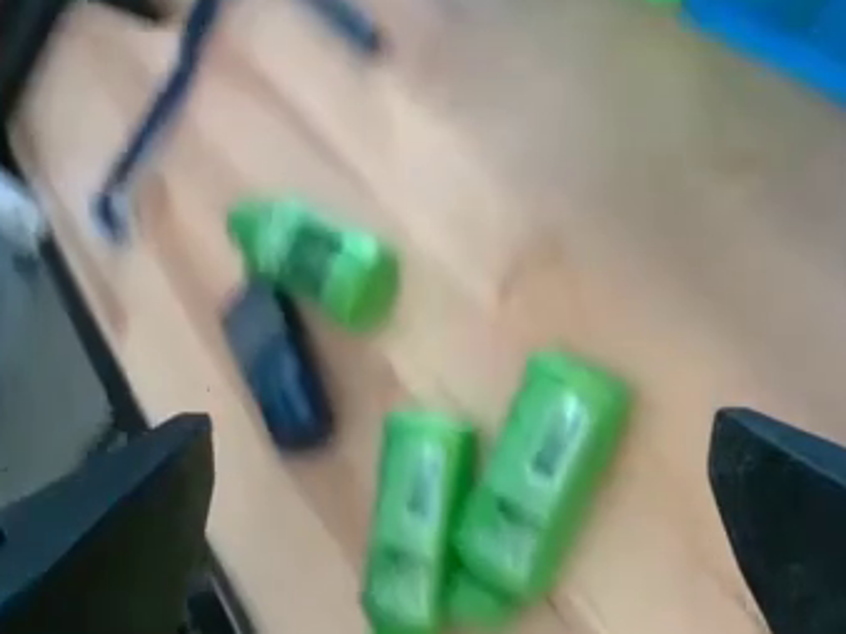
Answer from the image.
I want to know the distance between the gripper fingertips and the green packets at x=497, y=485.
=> 17.2 centimetres.
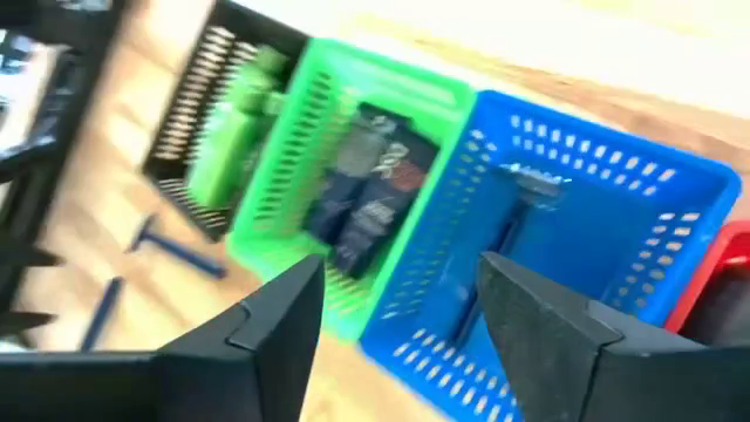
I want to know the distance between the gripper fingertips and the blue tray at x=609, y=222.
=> 15.4 centimetres.
